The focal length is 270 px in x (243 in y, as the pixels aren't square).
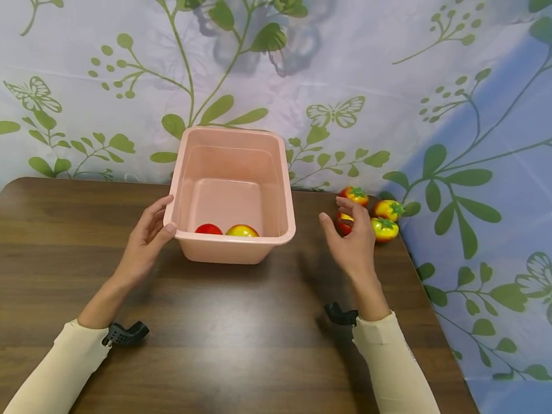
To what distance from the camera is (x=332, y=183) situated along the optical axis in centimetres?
77.3

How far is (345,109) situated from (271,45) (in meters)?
0.21

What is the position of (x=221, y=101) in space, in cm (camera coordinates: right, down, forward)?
(-11.4, -24.5, 55.5)

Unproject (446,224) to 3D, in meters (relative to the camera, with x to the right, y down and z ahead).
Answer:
(0.359, 0.041, 0.637)

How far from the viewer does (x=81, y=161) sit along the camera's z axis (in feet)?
2.06

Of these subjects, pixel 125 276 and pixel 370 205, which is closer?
pixel 125 276

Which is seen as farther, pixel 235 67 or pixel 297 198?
pixel 297 198

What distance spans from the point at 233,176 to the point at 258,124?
0.580ft

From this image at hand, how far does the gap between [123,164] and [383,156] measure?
24.90 inches

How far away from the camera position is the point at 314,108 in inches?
22.80

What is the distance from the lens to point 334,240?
0.50 m

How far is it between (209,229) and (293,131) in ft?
1.03

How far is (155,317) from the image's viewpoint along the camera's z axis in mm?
494

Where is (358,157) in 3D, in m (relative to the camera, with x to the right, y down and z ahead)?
(0.194, -0.133, 0.687)

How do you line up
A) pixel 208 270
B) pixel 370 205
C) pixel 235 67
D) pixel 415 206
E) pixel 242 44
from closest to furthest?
pixel 242 44
pixel 235 67
pixel 208 270
pixel 415 206
pixel 370 205

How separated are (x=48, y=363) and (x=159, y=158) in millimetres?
484

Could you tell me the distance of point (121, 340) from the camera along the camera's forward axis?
0.38m

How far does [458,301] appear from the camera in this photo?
58.6cm

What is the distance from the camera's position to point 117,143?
0.56 meters

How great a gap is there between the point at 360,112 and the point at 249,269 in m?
0.44

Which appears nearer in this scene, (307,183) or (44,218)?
(44,218)

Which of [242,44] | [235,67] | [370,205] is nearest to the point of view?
[242,44]

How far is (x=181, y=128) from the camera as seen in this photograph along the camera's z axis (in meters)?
0.58
